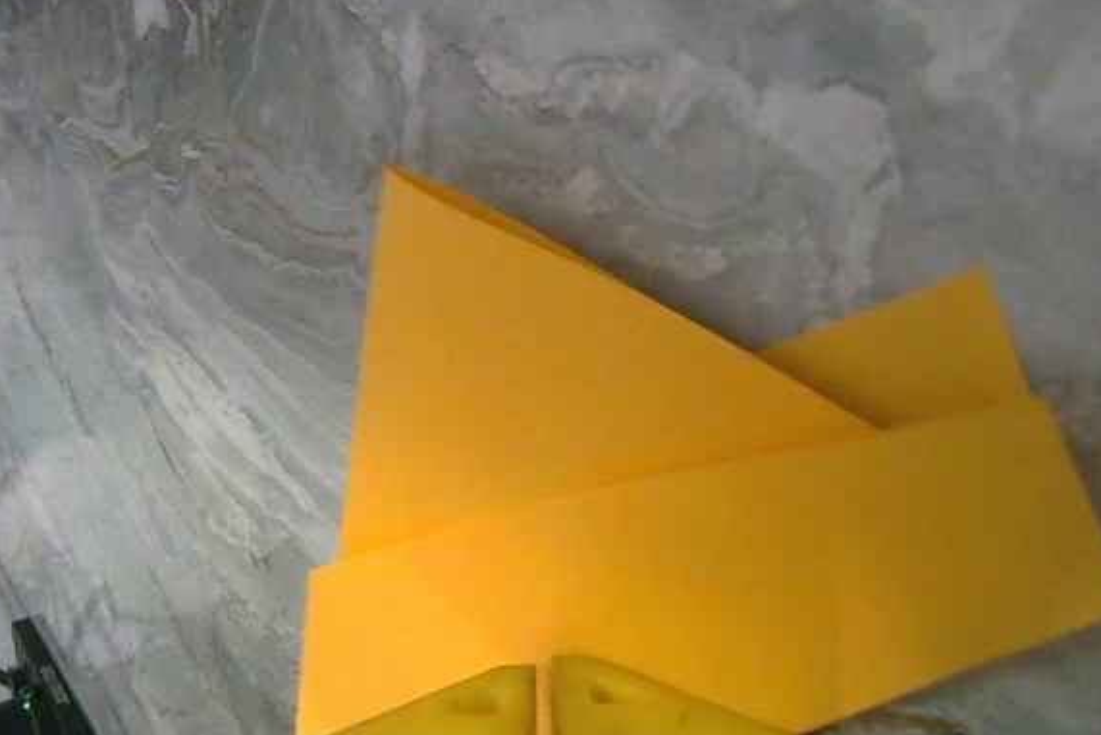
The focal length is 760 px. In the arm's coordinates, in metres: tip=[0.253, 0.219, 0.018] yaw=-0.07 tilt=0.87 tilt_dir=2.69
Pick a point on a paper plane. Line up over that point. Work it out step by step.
Paper plane: at (693, 508)
Going straight down, the gripper lands at: (575, 682)
Offset right in the image ~ 0.021 m
Offset up in the image ~ 0.028 m
Image right, in the arm's axes = (cos(yaw), sin(yaw)) = (cos(-0.07), sin(-0.07)) = (0.998, -0.070)
Image up, in the arm's axes = (-sin(yaw), cos(yaw)) = (0.070, 0.998)
Move = offset right * image right + offset up * image up = 0.021 * (0.998, -0.070) + 0.028 * (0.070, 0.998) = (0.023, 0.026) m
Target = tip + move = (0.253, 0.219) + (0.023, 0.026) = (0.276, 0.245) m
Length of the move = sqrt(0.023**2 + 0.026**2) = 0.035 m
Already lined up (within 0.02 m)? 0.035 >= 0.02, so no
